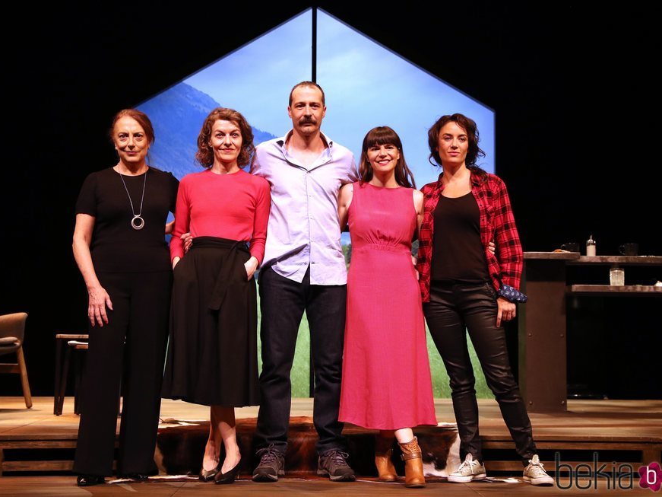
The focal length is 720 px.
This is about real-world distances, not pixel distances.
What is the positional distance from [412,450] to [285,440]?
54cm

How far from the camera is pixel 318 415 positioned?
3101mm

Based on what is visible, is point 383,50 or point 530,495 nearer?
point 530,495

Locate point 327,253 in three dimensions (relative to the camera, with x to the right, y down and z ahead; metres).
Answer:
(-0.01, 0.02, 3.11)

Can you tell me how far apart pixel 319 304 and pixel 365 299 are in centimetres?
20

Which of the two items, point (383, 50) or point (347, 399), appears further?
point (383, 50)

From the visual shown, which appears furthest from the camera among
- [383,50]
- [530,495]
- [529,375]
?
[383,50]

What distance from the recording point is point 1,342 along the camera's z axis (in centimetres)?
504

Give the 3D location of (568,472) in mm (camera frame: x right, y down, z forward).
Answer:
(1073, 1012, 3291)

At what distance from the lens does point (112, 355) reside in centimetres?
297

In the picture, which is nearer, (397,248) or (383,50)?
(397,248)

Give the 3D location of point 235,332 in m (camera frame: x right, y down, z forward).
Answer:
(-0.39, 0.35, 2.98)

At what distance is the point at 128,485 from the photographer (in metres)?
2.91

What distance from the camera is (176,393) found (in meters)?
2.91

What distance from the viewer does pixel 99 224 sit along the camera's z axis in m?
3.03

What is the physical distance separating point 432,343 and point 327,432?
3447 mm

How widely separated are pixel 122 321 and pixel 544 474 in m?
1.87

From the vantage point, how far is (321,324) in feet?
10.2

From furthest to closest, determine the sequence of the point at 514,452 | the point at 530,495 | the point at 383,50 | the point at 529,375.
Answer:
the point at 383,50 → the point at 529,375 → the point at 514,452 → the point at 530,495

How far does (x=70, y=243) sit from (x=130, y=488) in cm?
363

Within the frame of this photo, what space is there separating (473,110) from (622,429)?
3.68m

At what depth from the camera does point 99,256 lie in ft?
9.84

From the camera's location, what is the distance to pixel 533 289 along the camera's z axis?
469cm
